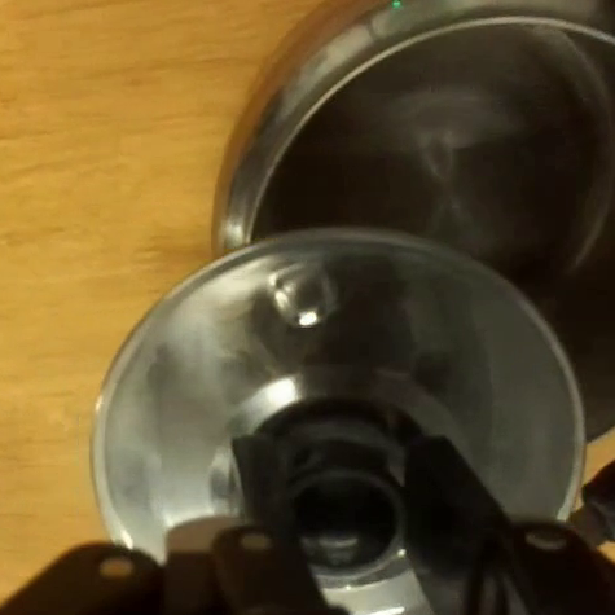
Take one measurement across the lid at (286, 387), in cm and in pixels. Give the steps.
Physical size ≈ 8.8 cm
Edges: (97, 406), (566, 360)
Size in the image = √((566 − 97)² + (406 − 360)²) = 471 px
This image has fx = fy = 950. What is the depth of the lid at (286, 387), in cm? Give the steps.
Distance from the camera = focal length × physical size / size in the image = 950 × 8.8 / 471 = 17.7 cm
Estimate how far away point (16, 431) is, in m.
0.308
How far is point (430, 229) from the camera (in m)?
0.251
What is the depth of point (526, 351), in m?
0.175
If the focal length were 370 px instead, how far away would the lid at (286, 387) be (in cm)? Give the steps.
Distance from the camera = focal length × physical size / size in the image = 370 × 8.8 / 471 = 6.9 cm
